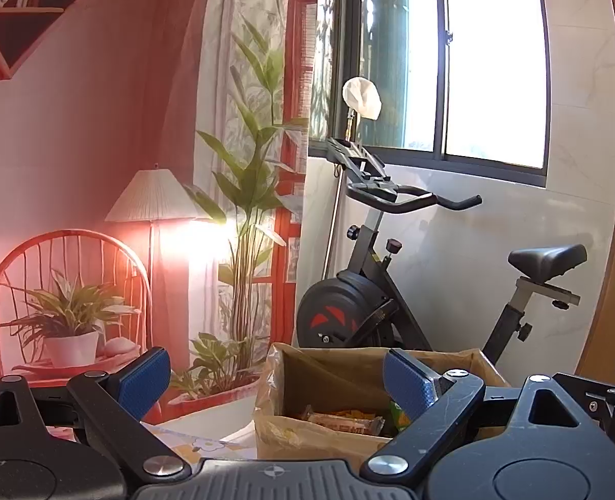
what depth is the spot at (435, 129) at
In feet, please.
5.3 ft
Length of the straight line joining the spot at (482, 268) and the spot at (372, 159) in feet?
1.9 ft
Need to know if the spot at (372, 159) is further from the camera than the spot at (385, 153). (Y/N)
N
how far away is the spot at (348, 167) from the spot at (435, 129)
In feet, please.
2.0 ft
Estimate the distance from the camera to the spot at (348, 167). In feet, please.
4.2 ft
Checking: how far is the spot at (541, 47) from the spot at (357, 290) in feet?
4.1 ft
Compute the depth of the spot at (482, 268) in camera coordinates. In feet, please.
4.4 ft
